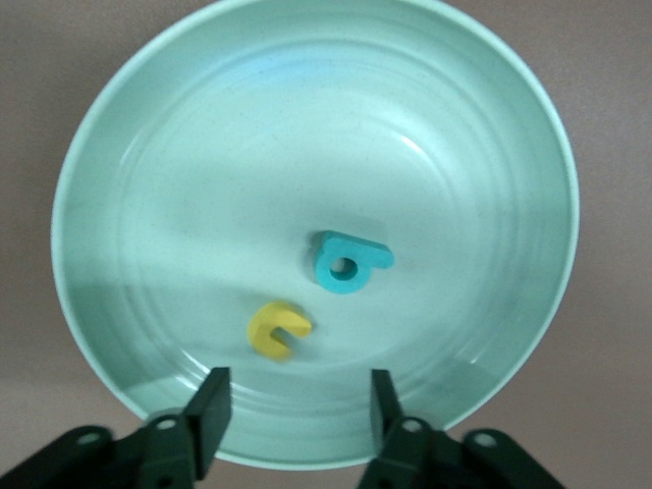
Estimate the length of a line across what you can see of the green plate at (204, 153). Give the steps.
Physical size ≈ 19.4 cm
Edges: (51, 235), (577, 235)
Size in the image = 577 − 51 = 526 px
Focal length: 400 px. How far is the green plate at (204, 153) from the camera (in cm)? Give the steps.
Depth = focal length × physical size / size in the image = 400 × 19.4 / 526 = 14.8 cm
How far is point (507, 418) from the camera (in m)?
0.23
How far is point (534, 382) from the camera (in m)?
0.22
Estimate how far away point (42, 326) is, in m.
0.17
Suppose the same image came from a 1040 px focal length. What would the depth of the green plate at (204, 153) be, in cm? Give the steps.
Depth = focal length × physical size / size in the image = 1040 × 19.4 / 526 = 38.4 cm
